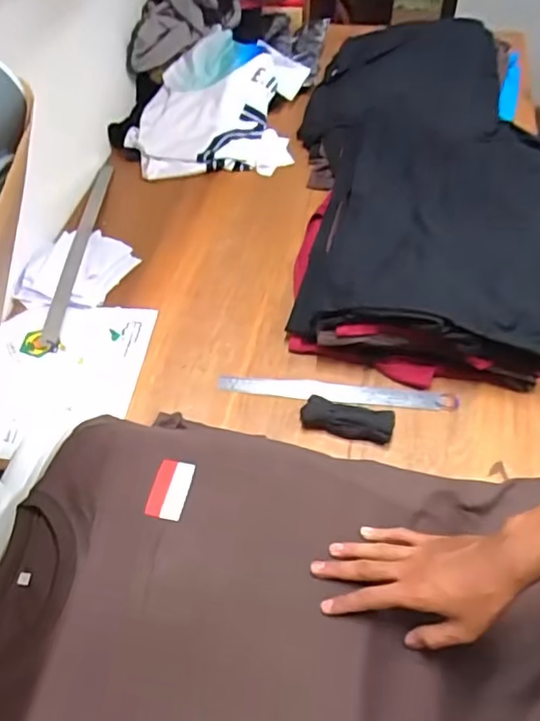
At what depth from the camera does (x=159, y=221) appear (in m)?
1.098

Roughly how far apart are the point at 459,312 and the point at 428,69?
0.792 m

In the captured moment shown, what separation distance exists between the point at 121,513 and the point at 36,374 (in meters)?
0.341

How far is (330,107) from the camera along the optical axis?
125.4 centimetres

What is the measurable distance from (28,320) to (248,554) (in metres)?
0.571

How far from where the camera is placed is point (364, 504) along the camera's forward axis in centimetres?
64.6

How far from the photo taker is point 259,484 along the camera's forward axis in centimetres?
65.8

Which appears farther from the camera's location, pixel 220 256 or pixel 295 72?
pixel 295 72

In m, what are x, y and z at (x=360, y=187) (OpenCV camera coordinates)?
(0.152, -0.294, 0.999)

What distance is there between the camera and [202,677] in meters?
0.557

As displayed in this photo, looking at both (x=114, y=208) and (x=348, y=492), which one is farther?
(x=114, y=208)

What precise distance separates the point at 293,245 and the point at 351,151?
0.228 metres

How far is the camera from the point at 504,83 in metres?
1.388

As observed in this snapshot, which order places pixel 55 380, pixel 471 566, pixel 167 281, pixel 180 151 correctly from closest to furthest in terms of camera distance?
pixel 471 566, pixel 55 380, pixel 167 281, pixel 180 151

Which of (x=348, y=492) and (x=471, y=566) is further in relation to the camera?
(x=348, y=492)

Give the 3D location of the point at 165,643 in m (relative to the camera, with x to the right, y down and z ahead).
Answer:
(-0.105, 0.284, 0.568)

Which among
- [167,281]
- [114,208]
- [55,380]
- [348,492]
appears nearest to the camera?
[348,492]

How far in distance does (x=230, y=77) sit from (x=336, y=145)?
34.2cm

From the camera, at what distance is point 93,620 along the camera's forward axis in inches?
22.47

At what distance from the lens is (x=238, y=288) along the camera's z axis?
0.988 meters

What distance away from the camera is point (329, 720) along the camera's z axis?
53.9cm

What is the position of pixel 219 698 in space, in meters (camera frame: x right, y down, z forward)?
(-0.050, 0.324, 0.547)

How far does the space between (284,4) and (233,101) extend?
1.739 feet
